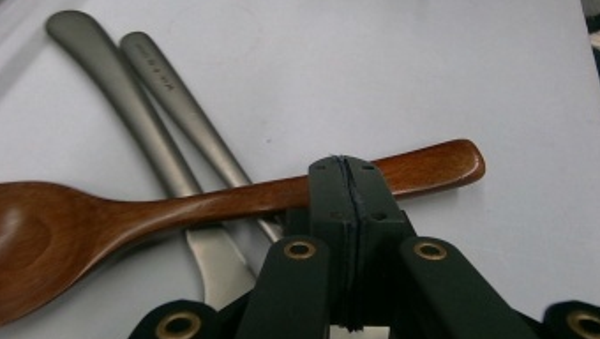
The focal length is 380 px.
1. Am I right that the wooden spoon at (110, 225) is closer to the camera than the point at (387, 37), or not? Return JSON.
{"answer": true}
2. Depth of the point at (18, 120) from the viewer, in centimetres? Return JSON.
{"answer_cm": 13.7}
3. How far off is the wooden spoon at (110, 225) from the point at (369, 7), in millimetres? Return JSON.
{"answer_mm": 144}
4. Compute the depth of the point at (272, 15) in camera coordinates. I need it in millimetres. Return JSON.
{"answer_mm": 172}
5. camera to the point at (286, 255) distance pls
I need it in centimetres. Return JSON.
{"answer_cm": 7.1}
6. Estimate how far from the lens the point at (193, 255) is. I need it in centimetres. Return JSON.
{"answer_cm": 11.4}
